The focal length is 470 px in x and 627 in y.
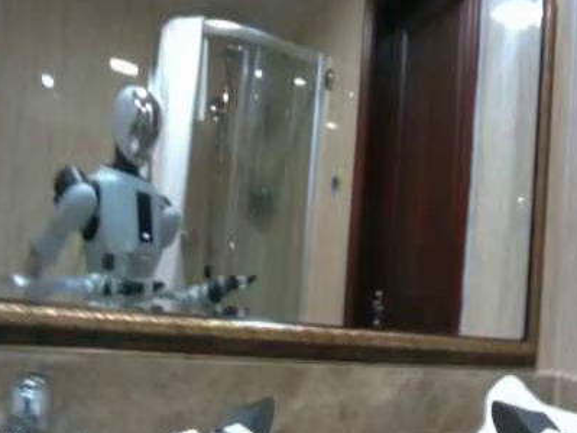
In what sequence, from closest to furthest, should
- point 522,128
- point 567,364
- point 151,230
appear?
point 567,364
point 522,128
point 151,230

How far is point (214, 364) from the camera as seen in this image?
750 mm

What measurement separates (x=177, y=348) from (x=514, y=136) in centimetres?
89.9

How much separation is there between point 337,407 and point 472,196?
66.2cm

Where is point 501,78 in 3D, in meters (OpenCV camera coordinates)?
(0.567, -0.276, 1.198)

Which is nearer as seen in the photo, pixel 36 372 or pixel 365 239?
pixel 36 372

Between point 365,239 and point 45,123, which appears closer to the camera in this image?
point 45,123

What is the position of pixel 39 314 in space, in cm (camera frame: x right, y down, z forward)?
(-31.9, 9.8, 66.3)

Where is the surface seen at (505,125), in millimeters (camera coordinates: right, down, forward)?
(569, -181, 1171)

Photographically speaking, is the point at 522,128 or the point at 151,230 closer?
the point at 522,128

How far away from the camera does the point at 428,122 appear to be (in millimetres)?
1496

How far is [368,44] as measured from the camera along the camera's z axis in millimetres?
1785

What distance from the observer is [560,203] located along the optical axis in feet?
3.41

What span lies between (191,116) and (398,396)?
55.1 cm

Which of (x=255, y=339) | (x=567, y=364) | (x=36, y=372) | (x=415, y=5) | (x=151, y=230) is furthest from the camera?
(x=415, y=5)

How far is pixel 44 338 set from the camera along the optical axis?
665mm

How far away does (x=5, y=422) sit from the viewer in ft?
2.06

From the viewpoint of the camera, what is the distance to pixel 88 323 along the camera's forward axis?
26.90 inches

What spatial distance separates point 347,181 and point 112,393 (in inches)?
48.60

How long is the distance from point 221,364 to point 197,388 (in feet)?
0.15

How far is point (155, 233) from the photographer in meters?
1.40

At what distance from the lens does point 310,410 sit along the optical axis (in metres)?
0.82

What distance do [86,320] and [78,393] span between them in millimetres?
73
